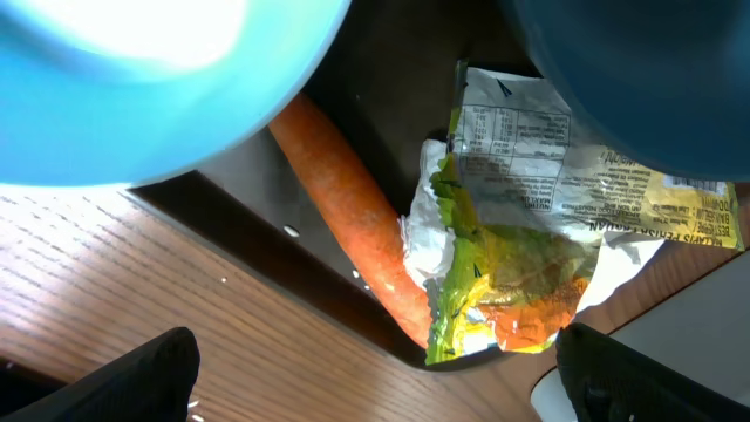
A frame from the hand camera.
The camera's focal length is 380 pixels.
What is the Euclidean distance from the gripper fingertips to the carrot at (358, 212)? 44 millimetres
